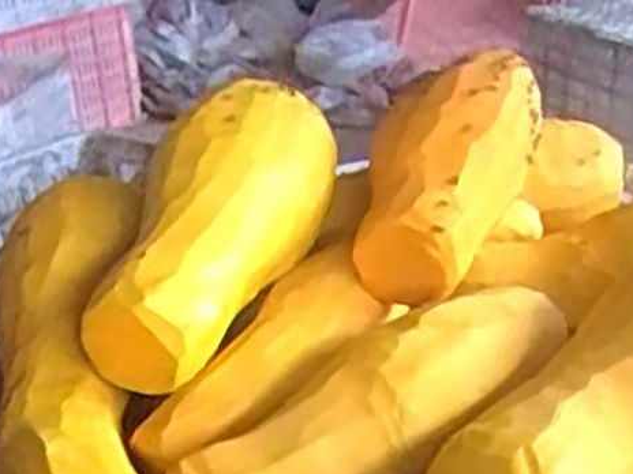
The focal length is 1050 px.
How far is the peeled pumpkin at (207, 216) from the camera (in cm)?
73.6
